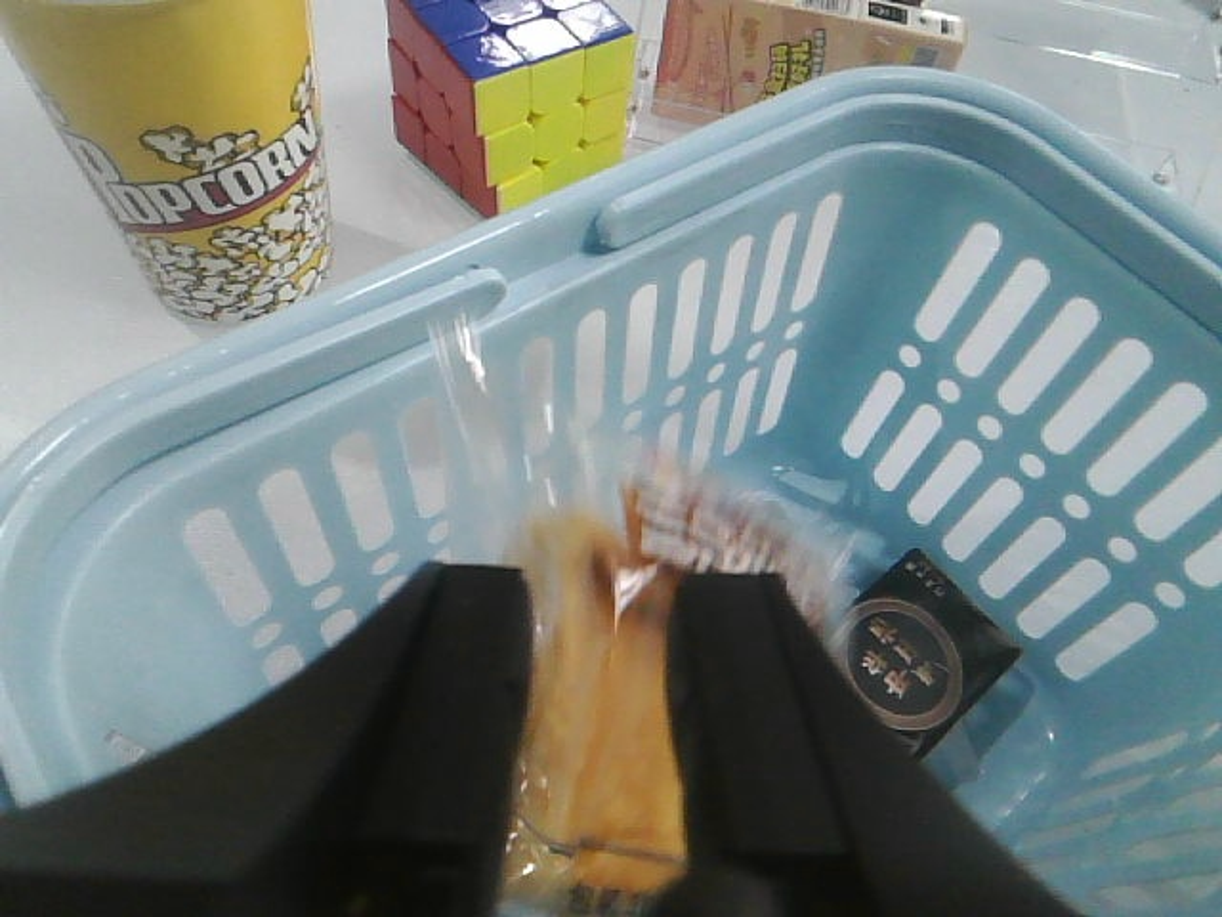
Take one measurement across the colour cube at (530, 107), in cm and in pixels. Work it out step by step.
Actual span ≈ 12.8 cm
Edge pixels: (394, 107), (627, 107)
Apparent span = 627 − 394 = 233 px
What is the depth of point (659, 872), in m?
0.226
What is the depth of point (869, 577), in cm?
39.0
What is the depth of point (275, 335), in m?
0.212
